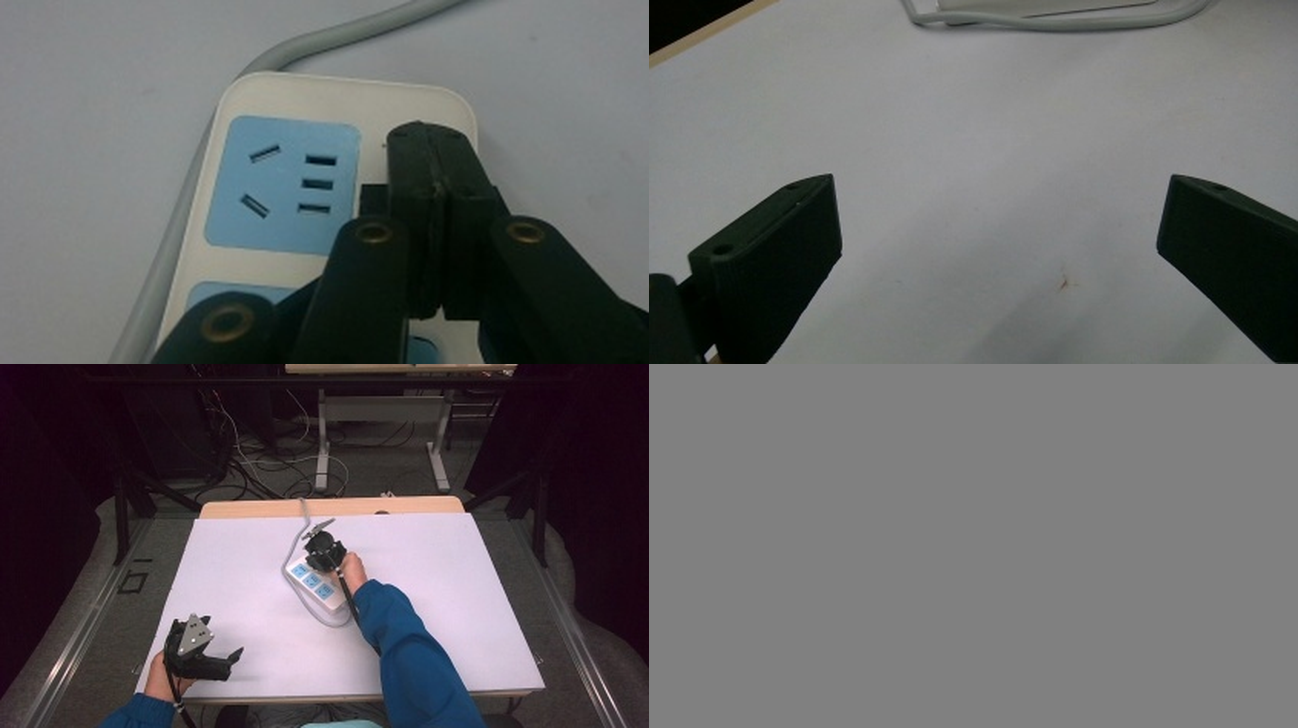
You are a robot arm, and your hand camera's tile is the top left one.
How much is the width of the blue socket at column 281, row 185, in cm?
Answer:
3.2
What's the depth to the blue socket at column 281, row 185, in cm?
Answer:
10.9
